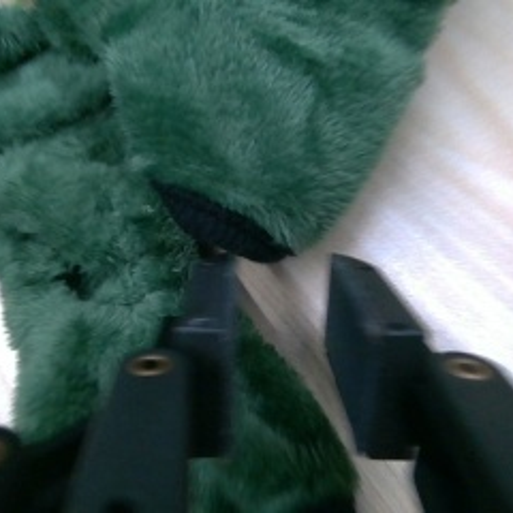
How long is it, the dark cuff at (221,229)? About 28 mm
I want to know how far the dark cuff at (221,229) is from the camera. About 98 mm
